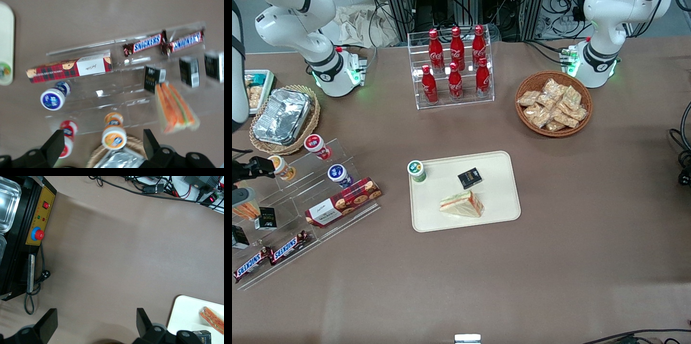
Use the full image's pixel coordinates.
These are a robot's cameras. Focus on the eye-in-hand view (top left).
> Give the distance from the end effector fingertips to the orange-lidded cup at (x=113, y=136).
14.5 cm
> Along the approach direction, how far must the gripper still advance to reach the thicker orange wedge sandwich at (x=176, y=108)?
16.2 cm
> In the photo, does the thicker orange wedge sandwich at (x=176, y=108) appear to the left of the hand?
no
